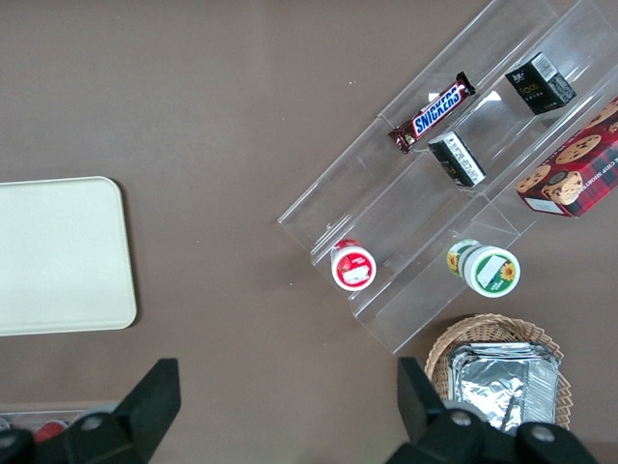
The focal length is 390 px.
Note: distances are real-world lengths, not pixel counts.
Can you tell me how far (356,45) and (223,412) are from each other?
0.65m

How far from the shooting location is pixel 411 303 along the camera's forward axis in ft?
2.01

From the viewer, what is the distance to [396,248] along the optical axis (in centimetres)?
62.8

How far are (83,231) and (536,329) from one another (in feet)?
2.44

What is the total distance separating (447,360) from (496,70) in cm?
45.6

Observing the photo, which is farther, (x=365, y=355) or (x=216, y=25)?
(x=365, y=355)

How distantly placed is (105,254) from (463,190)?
585mm

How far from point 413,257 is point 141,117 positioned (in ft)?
1.57

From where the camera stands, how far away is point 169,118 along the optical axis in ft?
1.98

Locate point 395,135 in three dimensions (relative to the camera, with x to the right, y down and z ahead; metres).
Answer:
(0.113, -0.131, 0.539)

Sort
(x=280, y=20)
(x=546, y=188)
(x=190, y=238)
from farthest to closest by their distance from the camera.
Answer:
(x=190, y=238) > (x=280, y=20) > (x=546, y=188)

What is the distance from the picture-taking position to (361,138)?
596 mm

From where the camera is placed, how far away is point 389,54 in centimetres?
58.5

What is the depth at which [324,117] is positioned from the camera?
0.60 metres

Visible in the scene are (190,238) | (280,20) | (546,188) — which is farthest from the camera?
(190,238)

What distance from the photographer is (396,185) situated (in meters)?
0.61

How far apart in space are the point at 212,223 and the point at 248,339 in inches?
8.15

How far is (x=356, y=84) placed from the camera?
1.944 ft

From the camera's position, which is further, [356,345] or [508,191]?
[356,345]

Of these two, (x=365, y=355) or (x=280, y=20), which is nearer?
(x=280, y=20)

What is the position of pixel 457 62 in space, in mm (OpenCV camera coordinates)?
(214, -252, 581)

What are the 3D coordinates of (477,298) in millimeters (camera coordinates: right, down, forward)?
(276, 117, 652)

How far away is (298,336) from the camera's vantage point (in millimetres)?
654
